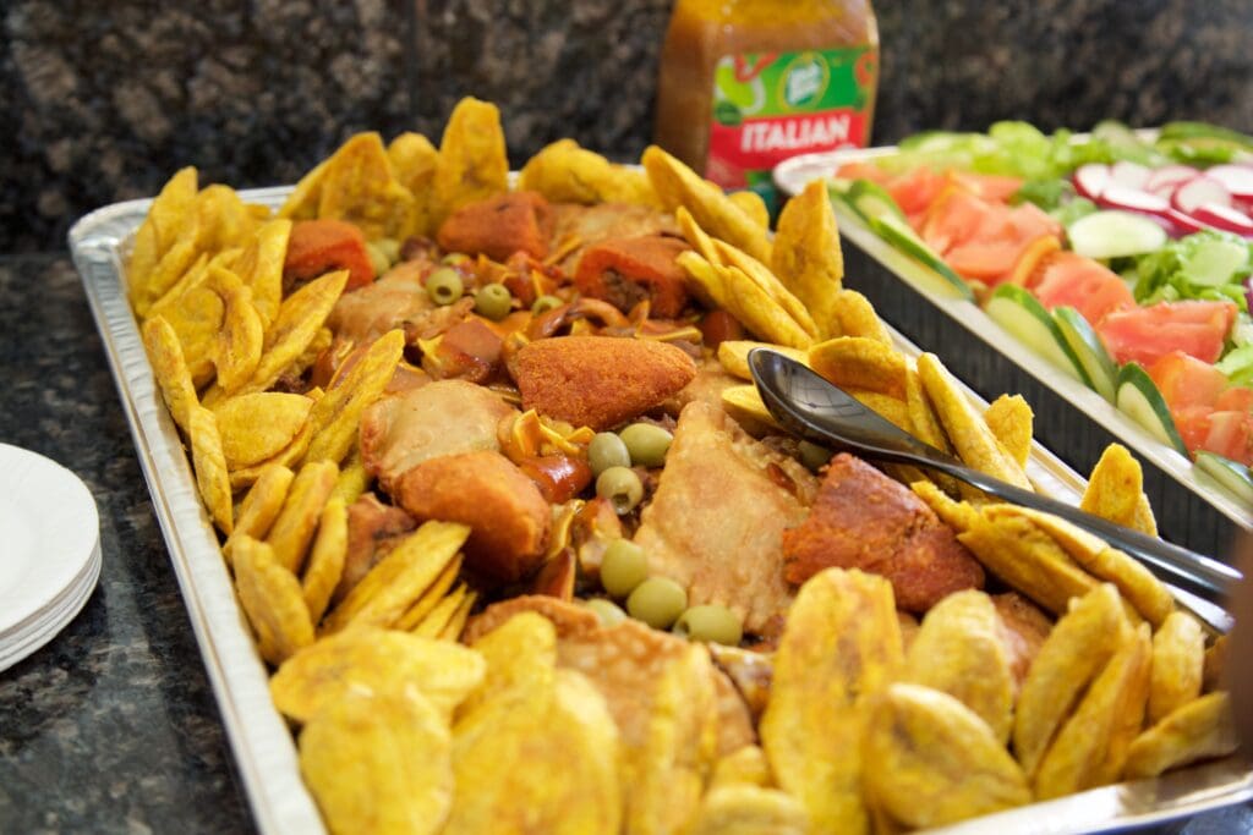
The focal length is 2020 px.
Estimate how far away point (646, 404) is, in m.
0.807
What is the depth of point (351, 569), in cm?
71.4
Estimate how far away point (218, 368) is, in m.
0.843
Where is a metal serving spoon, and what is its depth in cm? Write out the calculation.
Location: (898, 446)
Opposite edges: (748, 363), (1225, 588)
Size in the image = sqrt((1225 - 748)^2 + (588 - 363)^2) = 527 px
Real size ≈ 20.1 cm
Distance from the camera = focal length * real size / size in the image = 2020 * 20.1 / 527 = 77.0 cm
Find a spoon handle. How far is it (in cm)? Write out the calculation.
Location: (1112, 533)
Opposite edges: (920, 459), (1236, 581)
Size in the image = sqrt((1236 - 920)^2 + (581 - 459)^2) = 339 px
Real size ≈ 12.1 cm
Distance from the camera = focal length * real size / size in the image = 2020 * 12.1 / 339 = 72.1 cm
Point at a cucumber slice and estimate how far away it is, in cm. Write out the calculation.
Location: (1034, 327)
Opposite edges: (995, 291), (1090, 383)
Size in the image = sqrt((1090 - 995)^2 + (383 - 291)^2) = 132 px
Real size ≈ 6.3 cm
Distance from the camera = focal length * real size / size in the image = 2020 * 6.3 / 132 = 96.4 cm
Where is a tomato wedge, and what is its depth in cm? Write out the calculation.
Location: (1166, 330)
Opposite edges: (1100, 336), (1235, 319)
Size in the image = sqrt((1235 - 1100)^2 + (336 - 319)^2) = 136 px
Real size ≈ 6.3 cm
Distance from the camera = focal length * real size / size in the image = 2020 * 6.3 / 136 = 93.6 cm
